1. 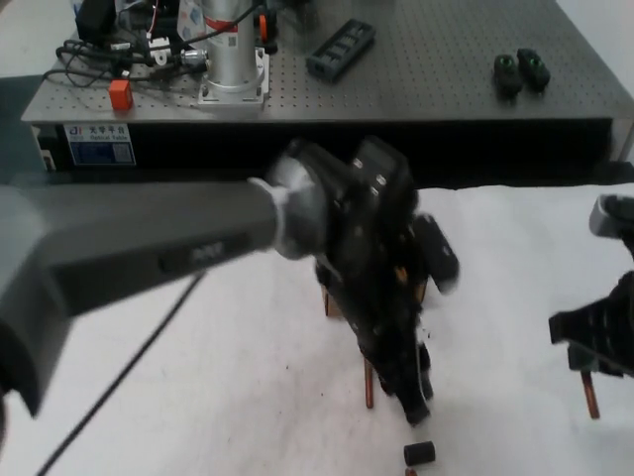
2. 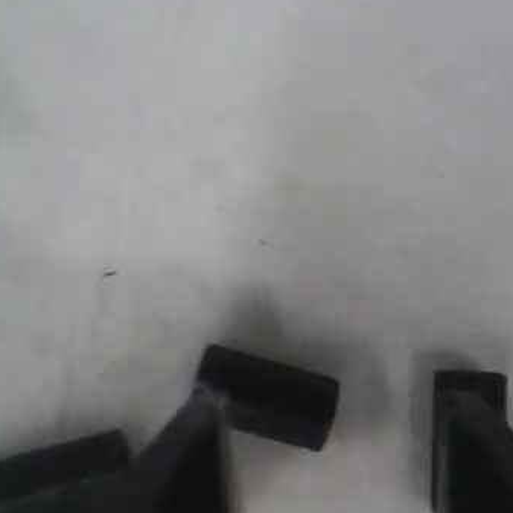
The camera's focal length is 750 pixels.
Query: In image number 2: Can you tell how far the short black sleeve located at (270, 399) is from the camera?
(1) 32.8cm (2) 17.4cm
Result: 2
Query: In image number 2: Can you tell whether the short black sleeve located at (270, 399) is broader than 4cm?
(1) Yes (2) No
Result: 2
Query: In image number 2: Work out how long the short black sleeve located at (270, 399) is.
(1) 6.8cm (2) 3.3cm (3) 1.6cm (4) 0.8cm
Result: 2
